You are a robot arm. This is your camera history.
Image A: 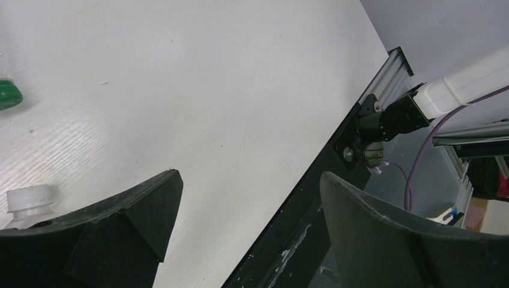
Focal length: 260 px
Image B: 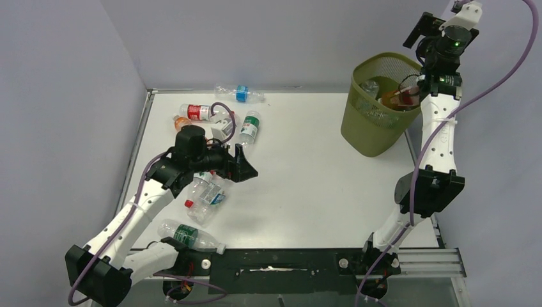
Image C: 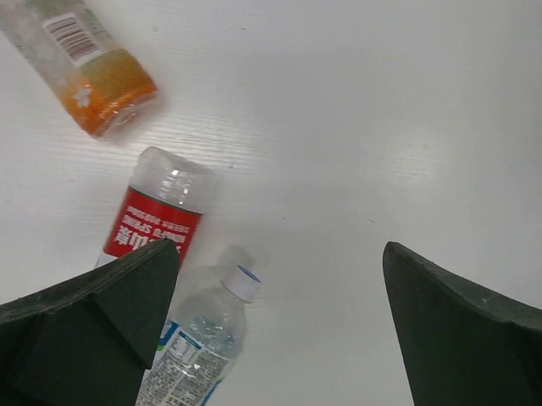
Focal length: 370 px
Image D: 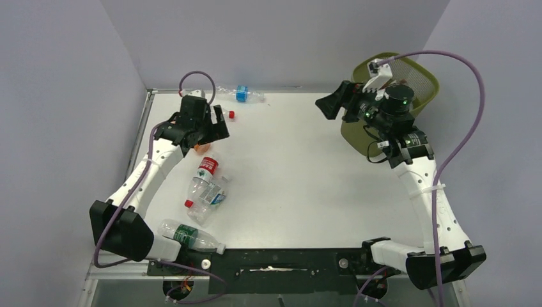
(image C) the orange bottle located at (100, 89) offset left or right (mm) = 127 left
